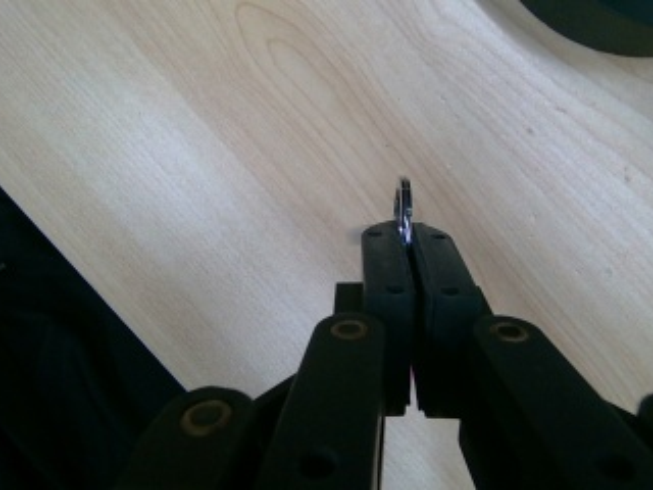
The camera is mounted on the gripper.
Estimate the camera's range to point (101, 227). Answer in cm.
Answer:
About 21.5 centimetres.
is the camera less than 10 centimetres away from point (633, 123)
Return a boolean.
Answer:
False
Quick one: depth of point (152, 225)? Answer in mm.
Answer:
About 212 millimetres.
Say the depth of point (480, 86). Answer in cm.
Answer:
About 18.9 centimetres.
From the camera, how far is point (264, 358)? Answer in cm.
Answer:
About 20.8 centimetres.
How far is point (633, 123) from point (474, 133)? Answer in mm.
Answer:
About 69 millimetres.
